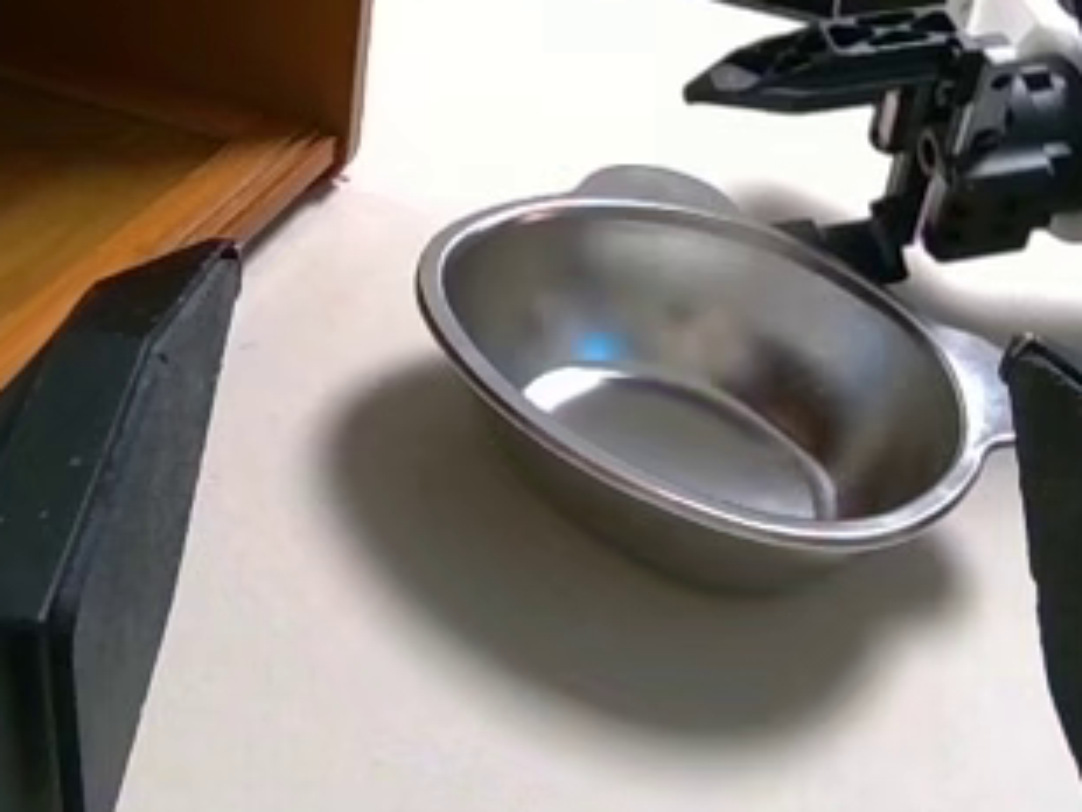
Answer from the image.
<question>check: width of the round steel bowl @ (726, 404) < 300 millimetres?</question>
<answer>yep</answer>
